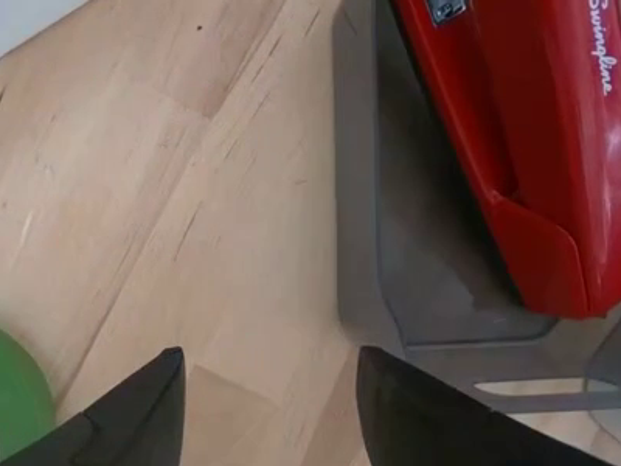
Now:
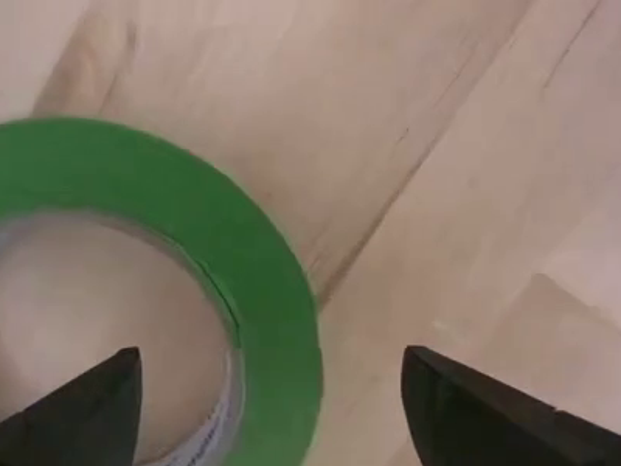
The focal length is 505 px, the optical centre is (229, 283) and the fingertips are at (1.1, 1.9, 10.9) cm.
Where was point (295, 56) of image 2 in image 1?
[29, 260]
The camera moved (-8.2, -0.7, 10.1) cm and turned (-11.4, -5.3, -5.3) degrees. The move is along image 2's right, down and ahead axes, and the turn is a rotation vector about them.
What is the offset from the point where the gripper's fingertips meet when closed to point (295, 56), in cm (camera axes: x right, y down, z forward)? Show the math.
Match in image 1: (29, 260)
Lens distortion: small
Corrected for the turn = (29, 260) rotated by (11.4, 5.3, 5.3) degrees = (83, 143)
Parallax in x = 83 - 295 = -212 px
Pixels from centre = 83 - 229 = -146 px
Depth = (focal length × move right - pixels from centre × move ahead) / parallax = (505 × (-8.2) - (-146) × 10.1) / (-212) = (-4141 - (-1474.6)) / (-212) = -2666.4 / (-212) = 12.6 cm
Right of the camera = (x - centre x) × depth / focal length = (295 - 229) × 12.6 / 505 = 1.6 cm
Down from the camera = (y - centre y) × depth / focal length = (56 - 283) × 12.6 / 505 = -5.7 cm
From the fingertips = (right, down, depth) - fingertips = (1.6, -5.7, 12.6) - (1.1, 1.9, 10.9) = (0.5, -7.6, 1.7) cm
Would the fingertips close on that exact spot? no
